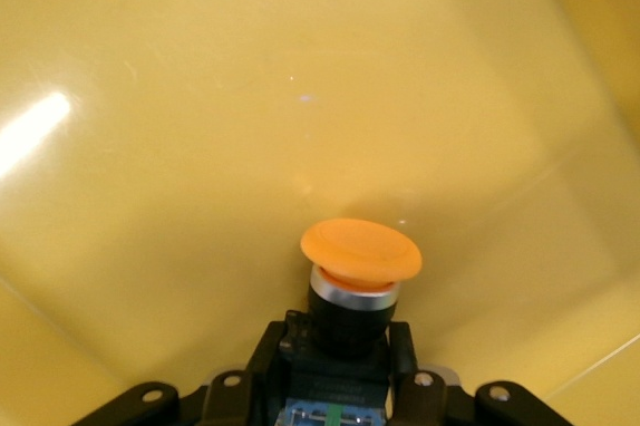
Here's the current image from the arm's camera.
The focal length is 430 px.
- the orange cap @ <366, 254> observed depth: 13.4 centimeters.
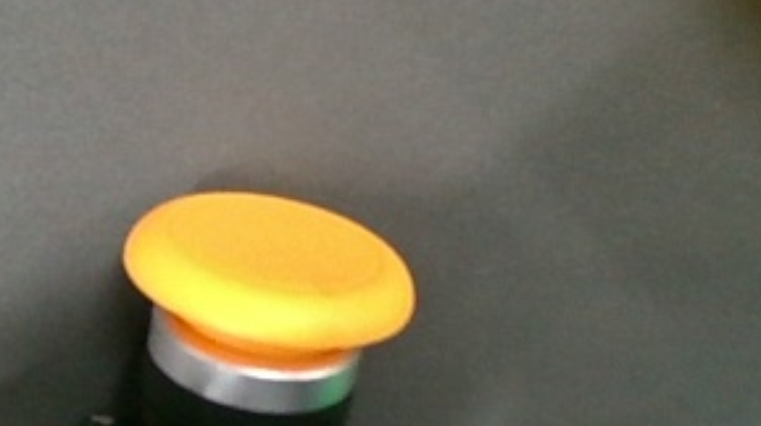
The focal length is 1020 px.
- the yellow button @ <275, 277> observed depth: 13.5 centimeters.
